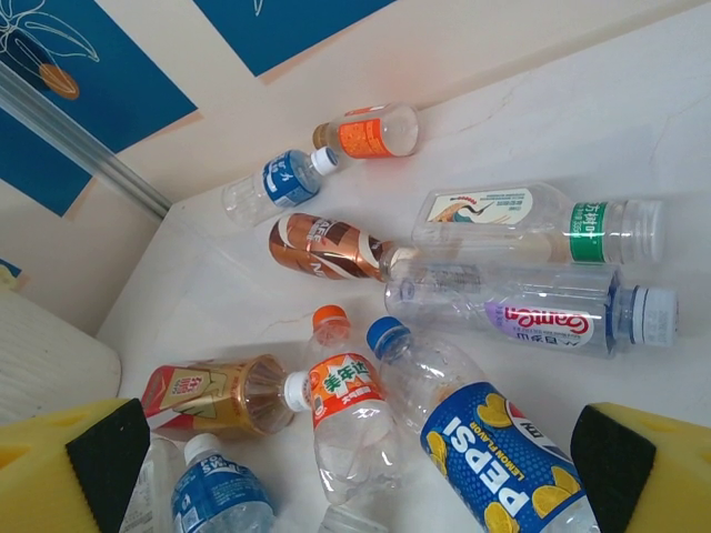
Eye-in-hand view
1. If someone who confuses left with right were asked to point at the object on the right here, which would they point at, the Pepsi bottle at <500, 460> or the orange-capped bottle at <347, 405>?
The orange-capped bottle
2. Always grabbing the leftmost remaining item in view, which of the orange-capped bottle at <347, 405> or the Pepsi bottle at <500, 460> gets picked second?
The Pepsi bottle
